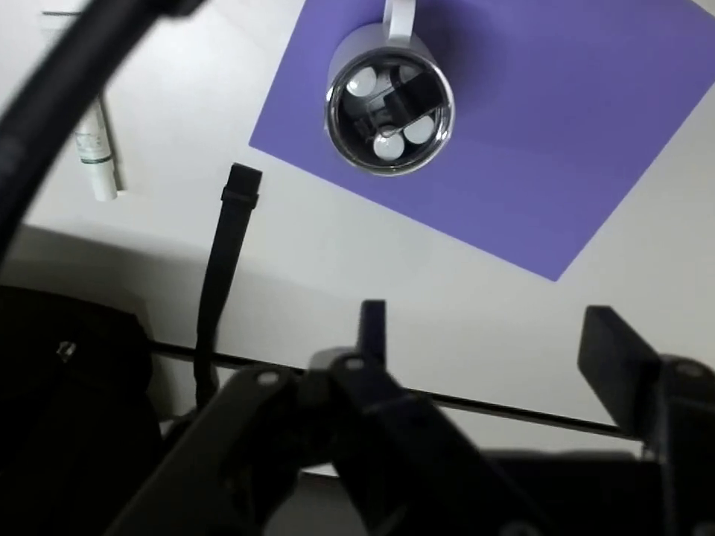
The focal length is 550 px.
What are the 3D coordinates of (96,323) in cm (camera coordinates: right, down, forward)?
(-23.5, 5.0, 50.9)

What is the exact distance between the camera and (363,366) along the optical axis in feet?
0.397

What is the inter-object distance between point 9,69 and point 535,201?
446 millimetres

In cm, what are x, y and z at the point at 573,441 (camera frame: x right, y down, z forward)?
(27.7, 22.2, 68.6)

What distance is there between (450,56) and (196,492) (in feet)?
1.354

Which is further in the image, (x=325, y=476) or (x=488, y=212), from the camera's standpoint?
(x=325, y=476)

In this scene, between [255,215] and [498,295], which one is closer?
[255,215]

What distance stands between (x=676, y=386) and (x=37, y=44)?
0.479m

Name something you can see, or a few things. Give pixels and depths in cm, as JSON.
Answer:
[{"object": "slider", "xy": [415, 98], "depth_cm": 35.9}]

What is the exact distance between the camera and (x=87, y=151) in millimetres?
451

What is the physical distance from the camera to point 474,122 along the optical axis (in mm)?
461

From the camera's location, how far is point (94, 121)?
17.48 inches

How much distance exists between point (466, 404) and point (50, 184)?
49.0 centimetres

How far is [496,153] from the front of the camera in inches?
18.73

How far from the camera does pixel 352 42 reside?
1.269ft

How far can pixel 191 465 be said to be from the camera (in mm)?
90

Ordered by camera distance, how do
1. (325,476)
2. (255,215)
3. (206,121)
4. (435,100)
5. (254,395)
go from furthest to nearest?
(325,476) → (255,215) → (206,121) → (435,100) → (254,395)

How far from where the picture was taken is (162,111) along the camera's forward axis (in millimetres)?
454
